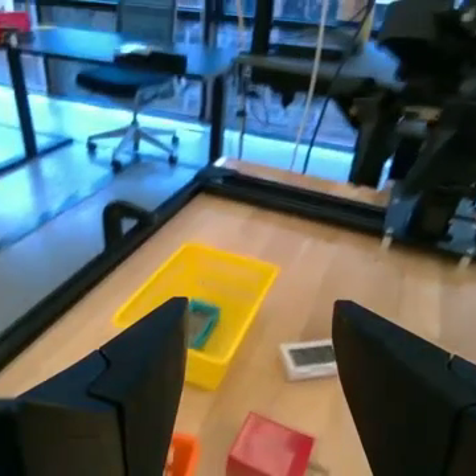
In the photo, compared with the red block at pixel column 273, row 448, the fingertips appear higher.
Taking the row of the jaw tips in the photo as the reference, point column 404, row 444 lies below it.
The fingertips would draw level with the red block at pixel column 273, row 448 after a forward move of 0.152 m.
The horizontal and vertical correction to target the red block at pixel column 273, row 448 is 0.030 m to the right and 0.200 m down.
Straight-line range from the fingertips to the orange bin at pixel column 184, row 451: 0.218 m.
